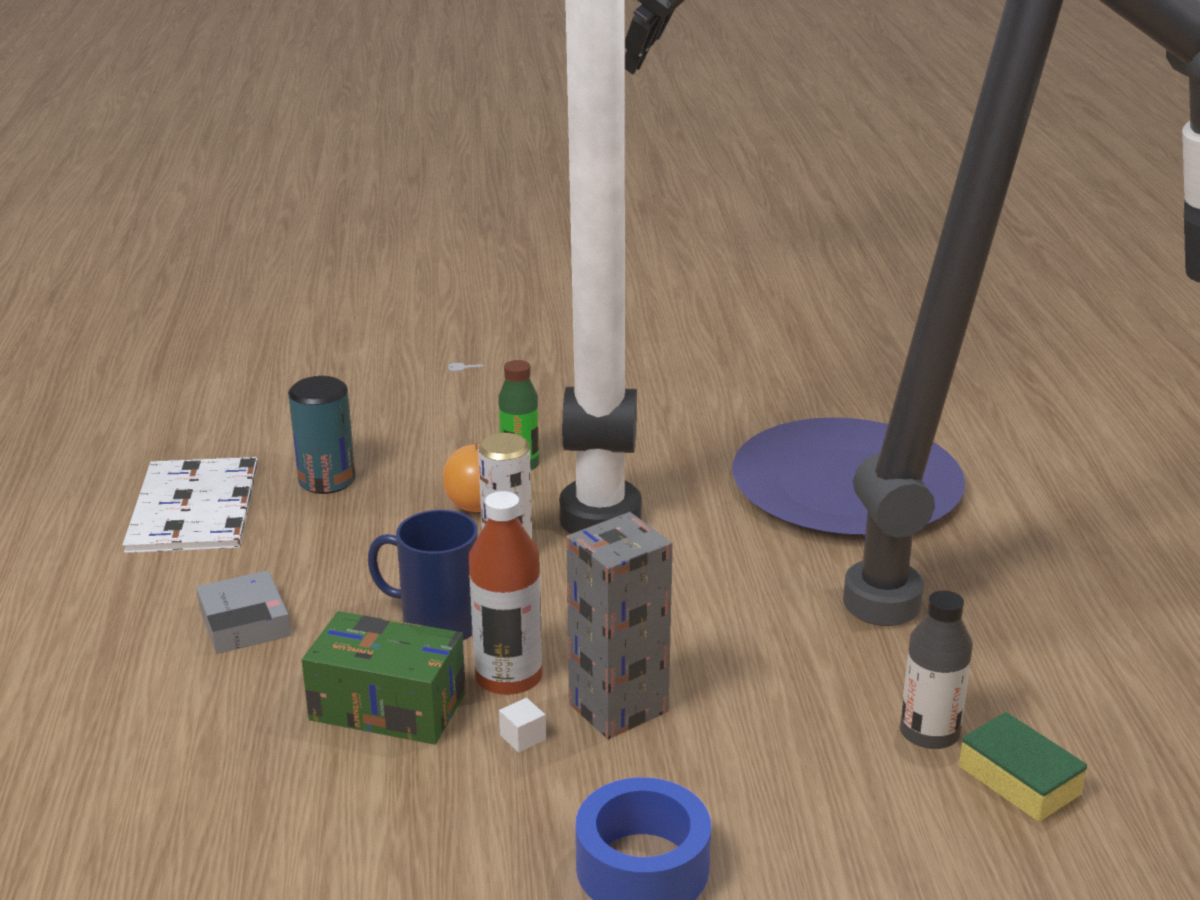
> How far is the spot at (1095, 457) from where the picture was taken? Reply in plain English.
Measured from the camera, the spot at (1095, 457) is 6.1ft away.
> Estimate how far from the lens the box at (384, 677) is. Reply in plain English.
Judging by eye, the box at (384, 677) is 4.6ft from the camera.
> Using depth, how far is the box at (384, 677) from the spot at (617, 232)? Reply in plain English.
Going straight from the box at (384, 677) to the spot at (617, 232) covers 1.6ft.
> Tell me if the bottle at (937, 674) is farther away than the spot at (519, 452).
No
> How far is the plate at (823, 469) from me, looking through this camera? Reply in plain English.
The plate at (823, 469) has a depth from the camera of 6.0ft.
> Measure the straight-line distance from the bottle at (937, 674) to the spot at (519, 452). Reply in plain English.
Measured in 3D, the distance from the bottle at (937, 674) to the spot at (519, 452) is 1.6ft.
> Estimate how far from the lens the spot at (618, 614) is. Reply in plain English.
Judging by eye, the spot at (618, 614) is 4.5ft from the camera.
